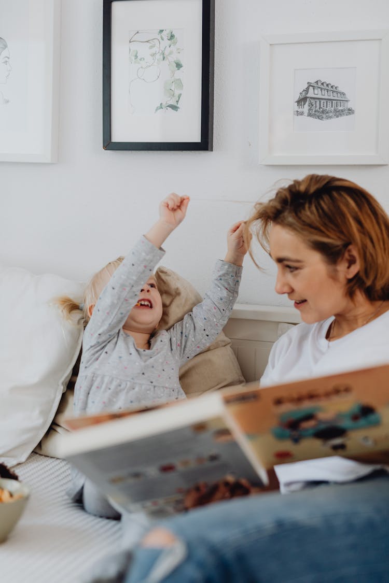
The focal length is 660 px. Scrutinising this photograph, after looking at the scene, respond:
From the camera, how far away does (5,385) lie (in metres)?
1.48

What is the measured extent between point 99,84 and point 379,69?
0.73 meters

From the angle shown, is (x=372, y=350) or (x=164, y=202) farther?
(x=164, y=202)

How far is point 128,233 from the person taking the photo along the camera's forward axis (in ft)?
5.82

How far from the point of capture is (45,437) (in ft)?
4.97

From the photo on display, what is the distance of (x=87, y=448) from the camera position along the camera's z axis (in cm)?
71

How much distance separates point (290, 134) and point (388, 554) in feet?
3.52

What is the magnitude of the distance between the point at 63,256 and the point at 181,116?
0.52 meters

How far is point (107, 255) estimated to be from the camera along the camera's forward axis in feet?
5.91

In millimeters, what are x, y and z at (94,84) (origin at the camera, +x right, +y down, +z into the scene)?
(-269, -555, 1766)

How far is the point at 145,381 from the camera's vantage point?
1386 mm

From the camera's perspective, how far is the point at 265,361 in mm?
1604

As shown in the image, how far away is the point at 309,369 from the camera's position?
117 centimetres

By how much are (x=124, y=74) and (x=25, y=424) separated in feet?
2.98

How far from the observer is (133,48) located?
1679 millimetres

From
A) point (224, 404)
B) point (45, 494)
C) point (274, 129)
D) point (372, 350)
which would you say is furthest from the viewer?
point (274, 129)

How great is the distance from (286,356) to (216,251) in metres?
0.55

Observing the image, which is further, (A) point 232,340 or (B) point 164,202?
(A) point 232,340

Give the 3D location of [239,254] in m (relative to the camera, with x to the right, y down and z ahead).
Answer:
(0.10, -0.08, 1.48)

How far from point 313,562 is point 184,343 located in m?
0.82

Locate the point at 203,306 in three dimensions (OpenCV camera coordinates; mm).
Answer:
(21, 34, 1501)

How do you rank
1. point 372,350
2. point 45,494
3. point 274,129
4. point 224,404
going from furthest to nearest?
point 274,129
point 45,494
point 372,350
point 224,404

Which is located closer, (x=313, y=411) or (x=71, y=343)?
(x=313, y=411)
